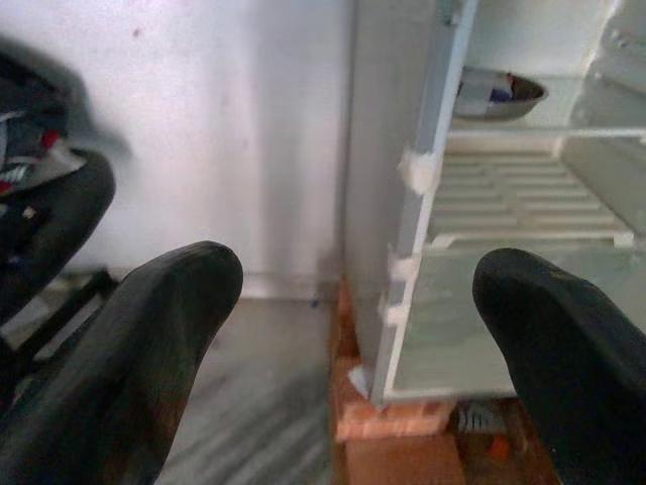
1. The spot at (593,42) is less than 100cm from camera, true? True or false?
true
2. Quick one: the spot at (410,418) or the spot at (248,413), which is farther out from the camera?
the spot at (248,413)
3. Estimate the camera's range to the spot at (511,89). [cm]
approx. 51.7cm
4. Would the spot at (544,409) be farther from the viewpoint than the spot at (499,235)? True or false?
false
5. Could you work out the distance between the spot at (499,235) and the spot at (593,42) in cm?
approx. 37.4cm
